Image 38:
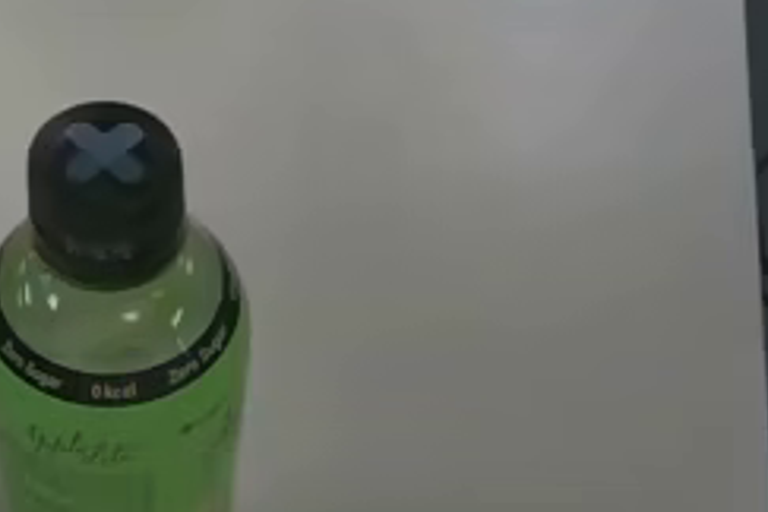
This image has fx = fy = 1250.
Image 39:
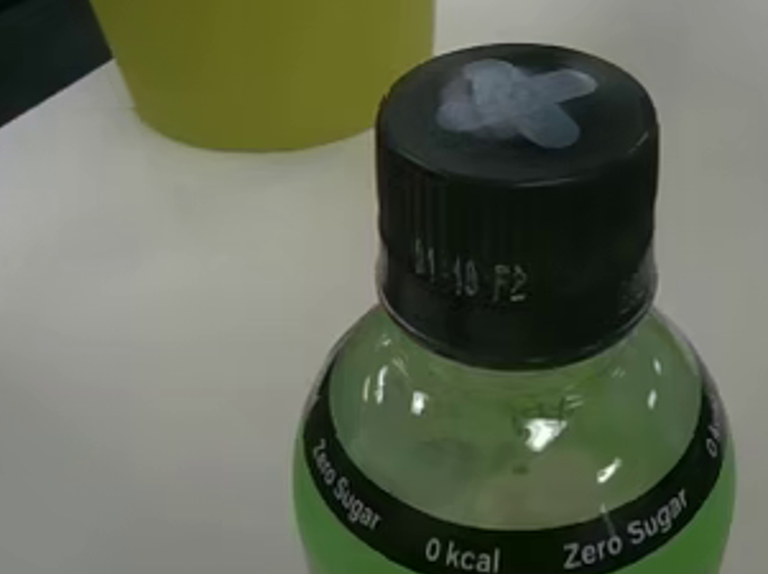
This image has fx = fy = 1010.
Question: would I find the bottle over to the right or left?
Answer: right

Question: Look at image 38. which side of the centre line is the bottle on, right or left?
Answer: left

